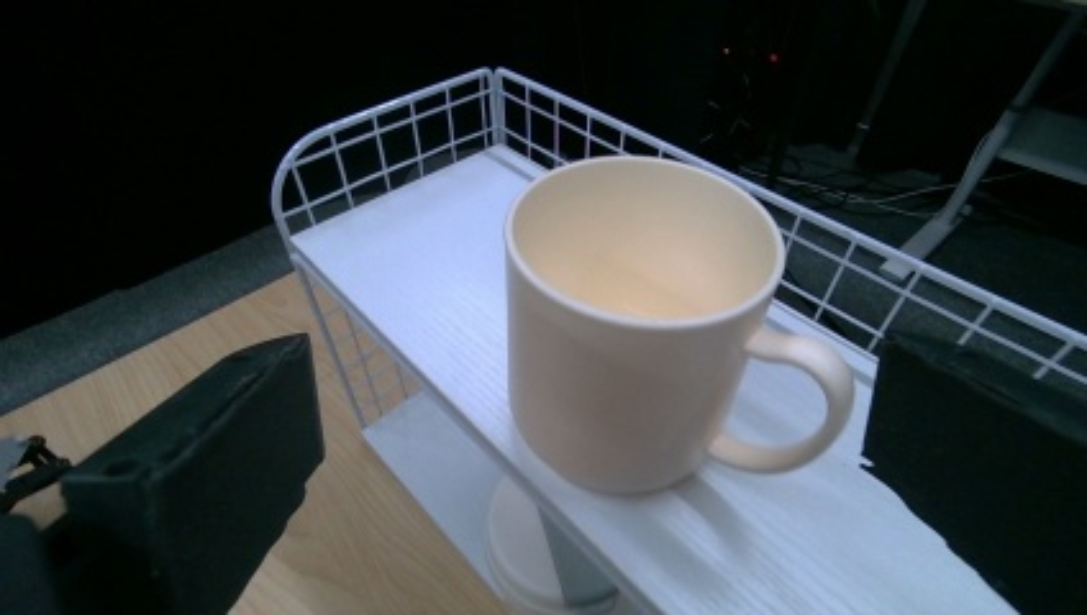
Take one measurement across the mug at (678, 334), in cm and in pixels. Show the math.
Actual size ≈ 10.8 cm
Edge pixels: (675, 163), (682, 478)
Apparent size = √((682 − 675)² + (478 − 163)²) = 315 px
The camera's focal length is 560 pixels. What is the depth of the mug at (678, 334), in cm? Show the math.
Distance = focal length × actual size / apparent size = 560 × 10.8 / 315 = 19.2 cm
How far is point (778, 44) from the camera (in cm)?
187.6
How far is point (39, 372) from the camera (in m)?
1.153
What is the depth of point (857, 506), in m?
0.197
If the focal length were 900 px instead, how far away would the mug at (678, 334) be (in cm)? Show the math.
Distance = focal length × actual size / apparent size = 900 × 10.8 / 315 = 30.9 cm
